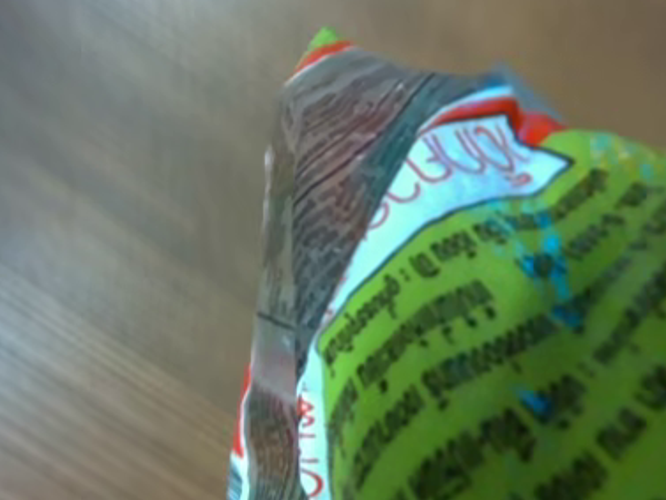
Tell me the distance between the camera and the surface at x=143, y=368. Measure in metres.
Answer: About 0.268 meters.
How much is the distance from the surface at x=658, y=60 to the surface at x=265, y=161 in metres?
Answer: roughly 0.161 meters
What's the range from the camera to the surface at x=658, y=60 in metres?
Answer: 0.209 meters or so.
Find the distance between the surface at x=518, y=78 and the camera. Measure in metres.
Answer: Looks like 0.218 meters.
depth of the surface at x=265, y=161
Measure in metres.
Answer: Maybe 0.241 meters.
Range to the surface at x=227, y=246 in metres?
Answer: Its depth is about 0.251 meters.
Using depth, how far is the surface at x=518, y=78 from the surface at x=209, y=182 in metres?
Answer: 0.133 meters
